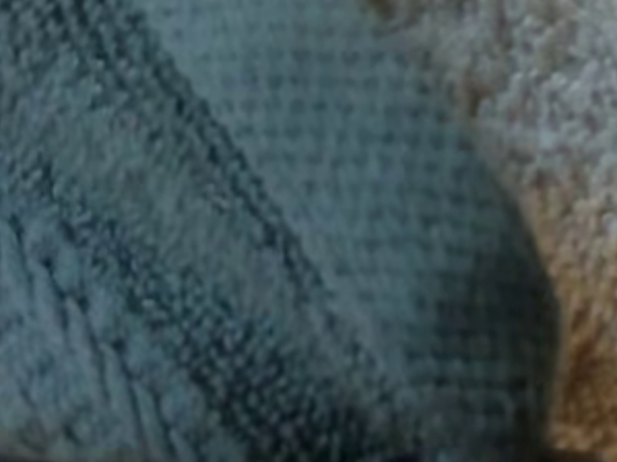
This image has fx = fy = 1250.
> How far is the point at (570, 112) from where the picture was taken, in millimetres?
approx. 150 mm
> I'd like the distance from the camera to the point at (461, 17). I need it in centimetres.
approx. 15.1 cm
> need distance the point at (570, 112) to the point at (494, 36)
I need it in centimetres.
approx. 1.3 cm
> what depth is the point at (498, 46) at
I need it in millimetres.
approx. 150 mm
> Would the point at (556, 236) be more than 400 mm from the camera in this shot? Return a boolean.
false
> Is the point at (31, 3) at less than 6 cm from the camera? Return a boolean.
false
